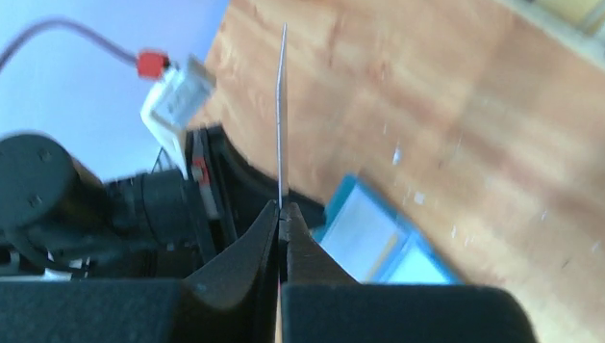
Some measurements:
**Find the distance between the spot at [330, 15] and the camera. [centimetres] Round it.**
Approximately 44 centimetres.

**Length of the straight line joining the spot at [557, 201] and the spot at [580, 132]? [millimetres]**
My estimate is 41 millimetres.

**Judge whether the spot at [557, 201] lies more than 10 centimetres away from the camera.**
Yes.

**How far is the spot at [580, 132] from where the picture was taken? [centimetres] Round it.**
Estimated at 23 centimetres.

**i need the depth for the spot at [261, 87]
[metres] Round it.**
0.53 metres or so.

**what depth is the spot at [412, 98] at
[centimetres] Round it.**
I'd estimate 33 centimetres.

